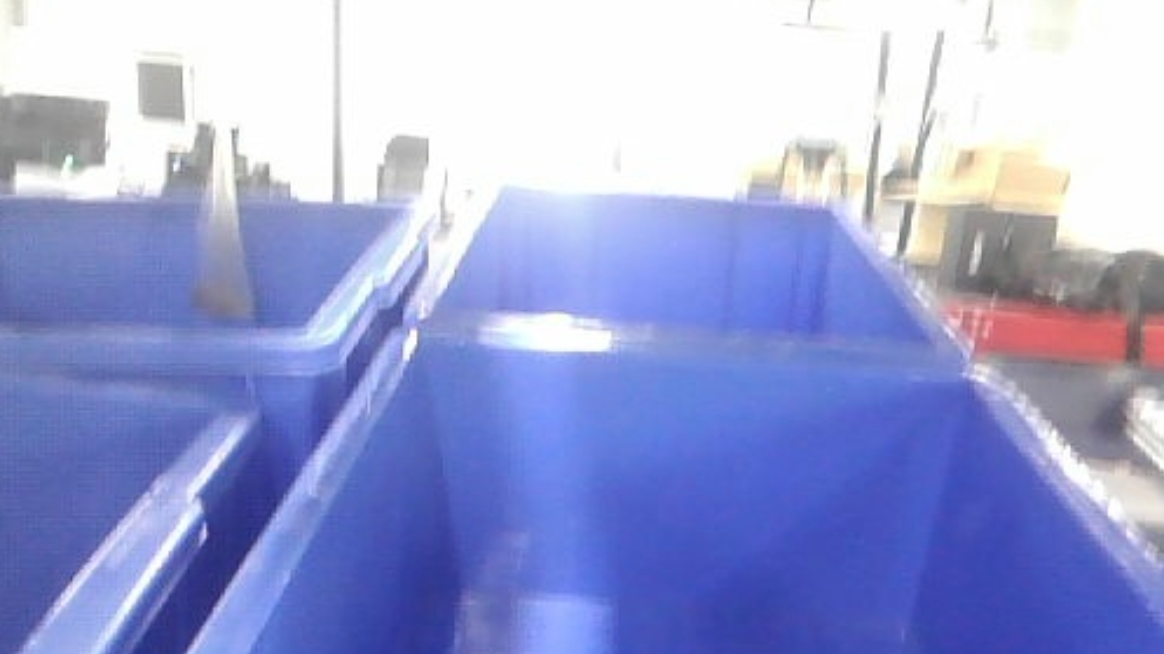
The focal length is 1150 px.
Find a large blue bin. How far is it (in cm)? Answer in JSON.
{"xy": [666, 263], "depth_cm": 109.4}
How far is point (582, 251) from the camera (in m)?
1.092
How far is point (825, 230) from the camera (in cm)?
108.1
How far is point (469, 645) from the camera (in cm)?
67.4
